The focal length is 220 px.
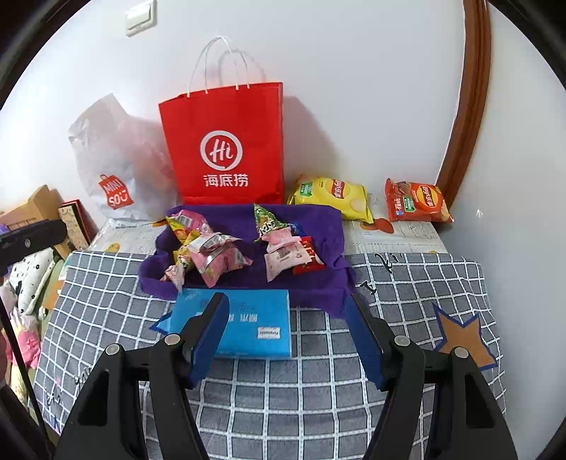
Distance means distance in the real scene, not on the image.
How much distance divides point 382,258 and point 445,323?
172mm

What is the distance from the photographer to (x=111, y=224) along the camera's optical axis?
1.467 feet

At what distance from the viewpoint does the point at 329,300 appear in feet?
0.985

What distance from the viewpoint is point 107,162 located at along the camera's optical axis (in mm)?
308

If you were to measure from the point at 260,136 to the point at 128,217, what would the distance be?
375 millimetres

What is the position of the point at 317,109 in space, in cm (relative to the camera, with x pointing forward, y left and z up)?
(41.4, -6.7, 28.8)

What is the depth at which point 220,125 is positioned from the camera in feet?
1.095

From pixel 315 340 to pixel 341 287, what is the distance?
8.5 cm

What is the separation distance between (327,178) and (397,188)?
18.0 cm

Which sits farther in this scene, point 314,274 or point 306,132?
point 306,132

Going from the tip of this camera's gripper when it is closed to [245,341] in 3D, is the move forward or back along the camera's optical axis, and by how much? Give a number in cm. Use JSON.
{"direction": "forward", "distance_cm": 9.8}

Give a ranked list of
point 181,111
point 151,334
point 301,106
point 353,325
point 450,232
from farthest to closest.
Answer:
point 450,232, point 301,106, point 181,111, point 151,334, point 353,325

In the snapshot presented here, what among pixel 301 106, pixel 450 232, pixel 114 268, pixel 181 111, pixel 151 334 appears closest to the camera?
pixel 151 334

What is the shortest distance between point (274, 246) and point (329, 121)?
31.6 centimetres

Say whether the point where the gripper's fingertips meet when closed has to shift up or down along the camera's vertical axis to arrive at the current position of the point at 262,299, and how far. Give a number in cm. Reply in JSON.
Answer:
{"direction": "down", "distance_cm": 3.6}

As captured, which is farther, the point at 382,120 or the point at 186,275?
the point at 382,120

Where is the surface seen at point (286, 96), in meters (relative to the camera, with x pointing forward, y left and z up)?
(0.393, 0.001, 0.310)

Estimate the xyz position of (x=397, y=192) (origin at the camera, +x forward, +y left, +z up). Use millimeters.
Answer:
(479, -270, 119)

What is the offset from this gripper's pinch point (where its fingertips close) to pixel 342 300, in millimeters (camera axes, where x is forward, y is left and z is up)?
(167, -77, -48)

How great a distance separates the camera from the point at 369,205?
51.5cm

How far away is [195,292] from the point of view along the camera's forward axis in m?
0.268

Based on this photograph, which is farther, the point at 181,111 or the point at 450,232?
the point at 450,232

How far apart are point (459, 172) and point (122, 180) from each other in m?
0.828

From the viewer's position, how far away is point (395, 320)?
0.292 m

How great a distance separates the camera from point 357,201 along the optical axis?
1.513ft

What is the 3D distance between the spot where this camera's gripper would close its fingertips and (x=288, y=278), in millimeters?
223

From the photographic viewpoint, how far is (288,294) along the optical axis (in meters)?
0.298
